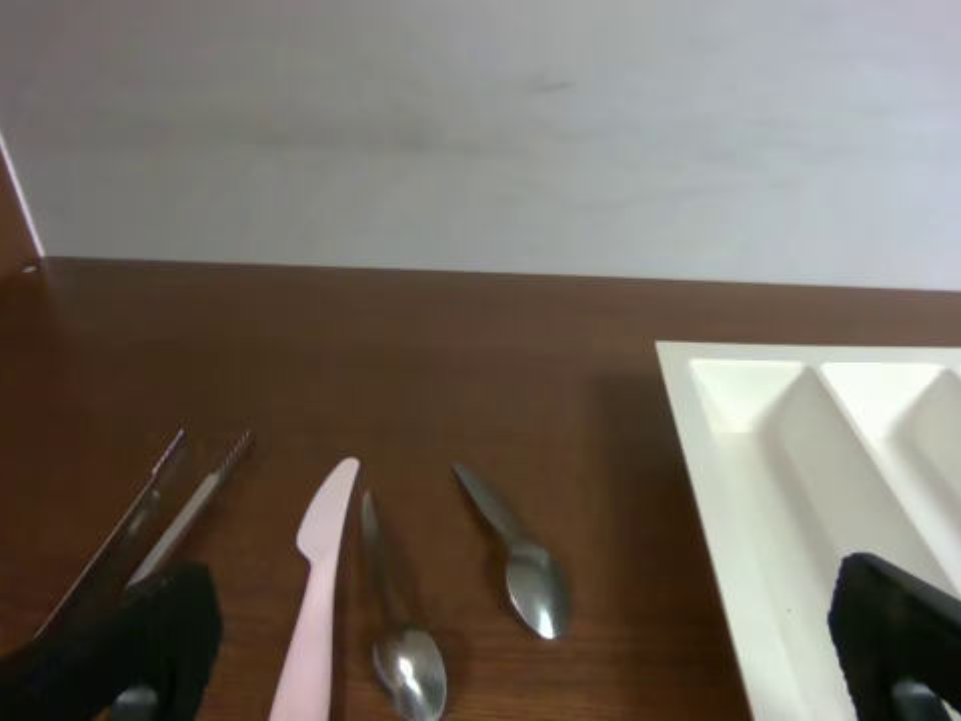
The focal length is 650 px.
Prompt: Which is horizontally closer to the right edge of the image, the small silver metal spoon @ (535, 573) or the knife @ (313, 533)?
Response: The small silver metal spoon

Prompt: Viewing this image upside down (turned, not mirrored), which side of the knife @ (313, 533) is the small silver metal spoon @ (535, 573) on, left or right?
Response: Left

